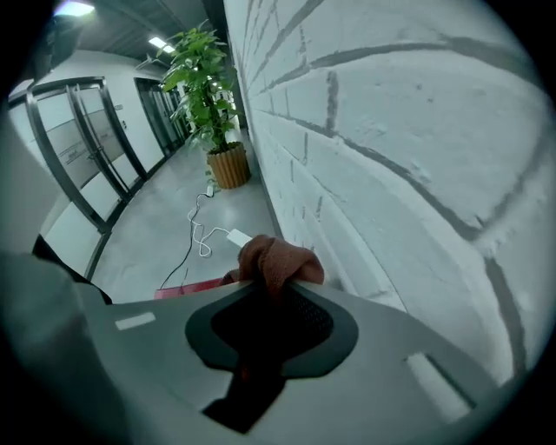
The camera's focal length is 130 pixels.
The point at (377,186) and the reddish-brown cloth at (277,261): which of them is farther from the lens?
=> The reddish-brown cloth at (277,261)
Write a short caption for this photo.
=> Gripper with brown cloth in a corridor
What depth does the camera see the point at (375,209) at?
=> 7.5 centimeters
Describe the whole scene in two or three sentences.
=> A wide-angle view looks down a corridor with a white-painted brick wall on the right and dark-framed glass doors on the left. A leafy green plant in a ribbed brown pot stands against the wall, with black and white cables on the grey floor nearby. In the foreground, a reddish-brown cloth is bunched up at the end of the dark gripper.
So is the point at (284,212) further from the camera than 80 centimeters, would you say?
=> No
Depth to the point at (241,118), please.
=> 291.7 centimeters
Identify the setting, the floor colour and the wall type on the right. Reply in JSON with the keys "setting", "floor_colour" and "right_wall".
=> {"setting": "indoor corridor", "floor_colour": "grey", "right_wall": "white-painted brick"}
